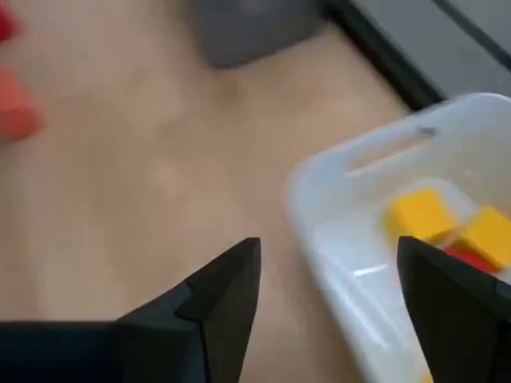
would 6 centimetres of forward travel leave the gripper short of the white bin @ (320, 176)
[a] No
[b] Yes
b
